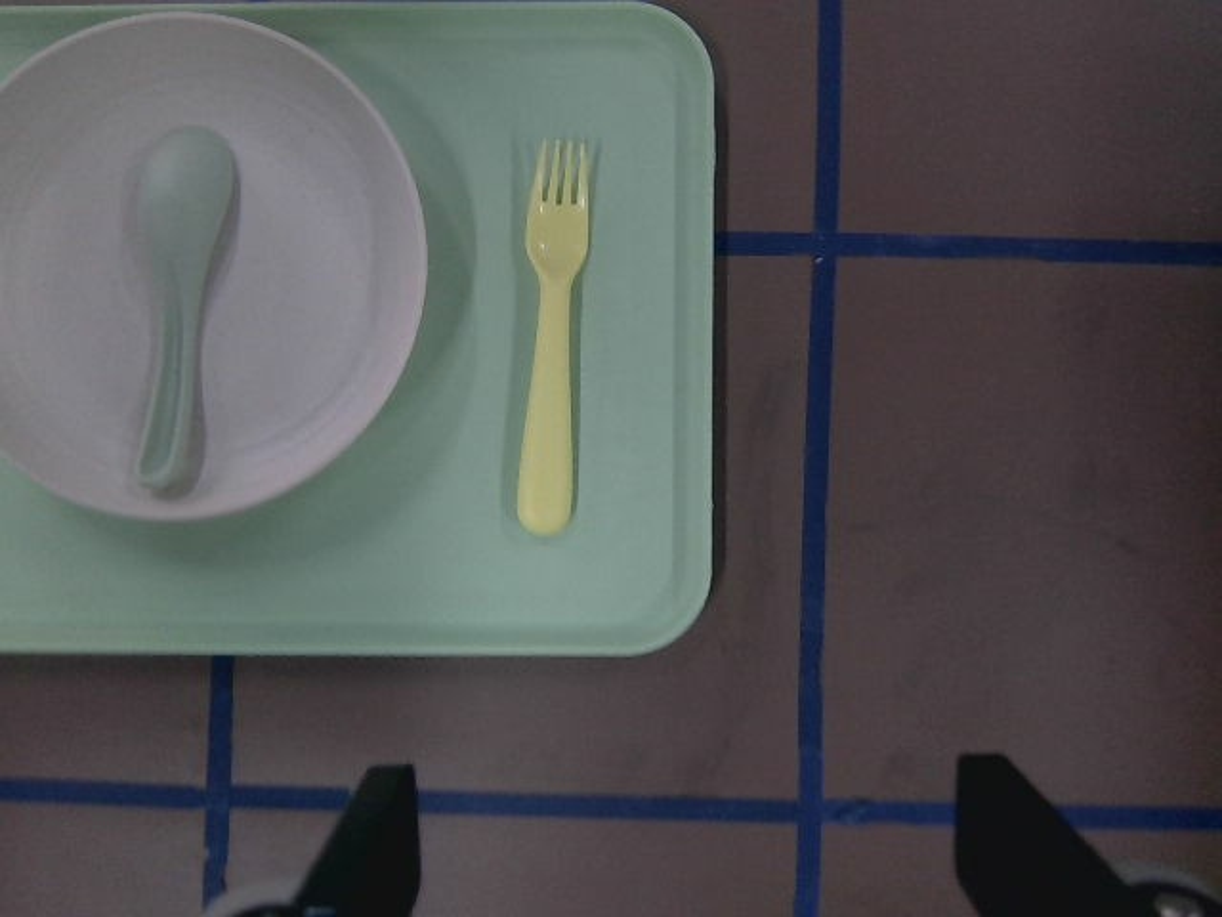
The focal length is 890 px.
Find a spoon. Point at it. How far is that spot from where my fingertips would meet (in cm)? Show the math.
Where the fingertips would meet: pixel (681, 780), depth ≈ 16.0 cm
Spoon: pixel (188, 176), depth ≈ 34.8 cm
Forward = object depth − fingertip depth = 34.8 − 16.0 = 18.8 cm
Right of the fingertips ≈ -18.0 cm
Down from the fingertips ≈ -17.0 cm
Total distance = √(forward² + right² + down²) = √(18.8² + (-18.0)² + (-17.0)²) = 31.1 cm
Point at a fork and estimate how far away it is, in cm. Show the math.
Location: (558, 214)
Opposite edges: (547, 536), (559, 142)
Size in pixels = √((559 − 547)² + (536 − 142)²) = 394 px
True size ≈ 16.1 cm
Distance from the camera = focal length × true size / size in pixels = 890 × 16.1 / 394 = 36.4 cm
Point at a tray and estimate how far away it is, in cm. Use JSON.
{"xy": [401, 554], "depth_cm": 36.2}
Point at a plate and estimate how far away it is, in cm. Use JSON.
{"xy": [316, 297], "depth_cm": 36.1}
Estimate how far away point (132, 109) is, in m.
0.356
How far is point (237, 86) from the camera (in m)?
0.356
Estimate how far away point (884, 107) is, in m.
0.365
